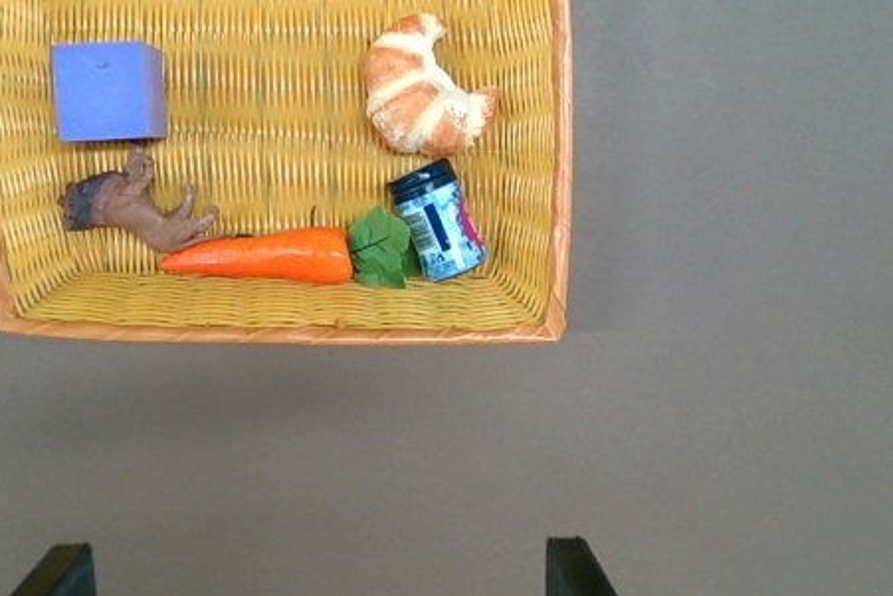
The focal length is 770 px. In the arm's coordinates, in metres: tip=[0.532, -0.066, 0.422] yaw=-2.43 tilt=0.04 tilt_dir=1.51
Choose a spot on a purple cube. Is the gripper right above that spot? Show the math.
Purple cube: at (107, 82)
Where the gripper would land: (370, 277)
Offset right in the image ≈ -0.168 m
Offset up in the image ≈ 0.134 m
Image right, in the arm's axes = (cos(yaw), sin(yaw)) = (cos(-2.43), sin(-2.43)) = (-0.757, -0.653)
Image up, in the arm's axes = (-sin(yaw), cos(yaw)) = (0.653, -0.757)
Move = offset right × image right + offset up × image up = -0.168 × (-0.757, -0.653) + 0.134 × (0.653, -0.757) = (0.215, 0.008) m
Goal = tip + move = (0.532, -0.066) + (0.215, 0.008) = (0.747, -0.058) m
Distance to move = √(0.215² + 0.008²) = 0.215 m
Lined up (within 0.02 m)? 0.215 ≥ 0.02, so no
